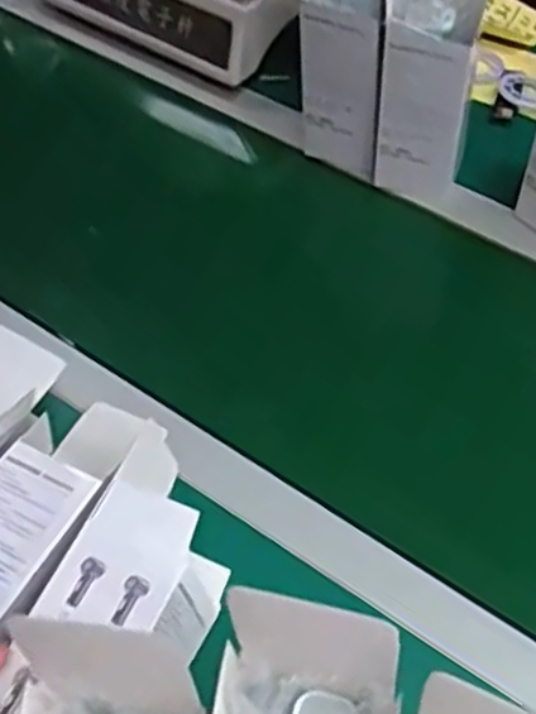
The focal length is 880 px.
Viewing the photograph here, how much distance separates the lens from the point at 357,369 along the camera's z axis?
2.805 ft

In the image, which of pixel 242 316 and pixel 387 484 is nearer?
pixel 387 484

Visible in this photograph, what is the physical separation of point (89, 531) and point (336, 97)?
0.45 meters

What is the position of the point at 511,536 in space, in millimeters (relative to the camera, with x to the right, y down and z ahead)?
(236, 174, 830)

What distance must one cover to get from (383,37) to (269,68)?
10.33 inches

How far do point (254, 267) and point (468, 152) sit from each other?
1.013 ft

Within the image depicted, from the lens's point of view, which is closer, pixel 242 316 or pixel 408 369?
pixel 408 369

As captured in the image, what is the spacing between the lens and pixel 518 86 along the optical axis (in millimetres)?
889

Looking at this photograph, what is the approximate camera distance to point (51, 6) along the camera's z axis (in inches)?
39.66

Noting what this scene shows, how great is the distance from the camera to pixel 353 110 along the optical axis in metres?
0.79

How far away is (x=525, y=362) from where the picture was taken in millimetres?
823

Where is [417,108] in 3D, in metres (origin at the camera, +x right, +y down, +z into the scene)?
(0.127, -0.211, 0.747)

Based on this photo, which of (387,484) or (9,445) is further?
(387,484)

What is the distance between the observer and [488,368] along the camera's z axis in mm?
829

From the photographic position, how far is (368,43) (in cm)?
75.2

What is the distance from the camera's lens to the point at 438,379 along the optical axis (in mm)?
835

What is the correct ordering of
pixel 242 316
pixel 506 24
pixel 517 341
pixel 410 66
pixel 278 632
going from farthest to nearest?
1. pixel 242 316
2. pixel 506 24
3. pixel 517 341
4. pixel 410 66
5. pixel 278 632

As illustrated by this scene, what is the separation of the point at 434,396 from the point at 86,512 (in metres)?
0.40

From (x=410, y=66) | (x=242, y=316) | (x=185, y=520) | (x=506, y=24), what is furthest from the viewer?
(x=242, y=316)

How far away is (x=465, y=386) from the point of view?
83.1 cm

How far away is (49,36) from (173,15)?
0.22 metres

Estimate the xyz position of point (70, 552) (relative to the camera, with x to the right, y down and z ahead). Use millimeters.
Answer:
(-119, 119, 532)

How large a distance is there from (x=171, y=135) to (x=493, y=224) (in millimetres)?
396
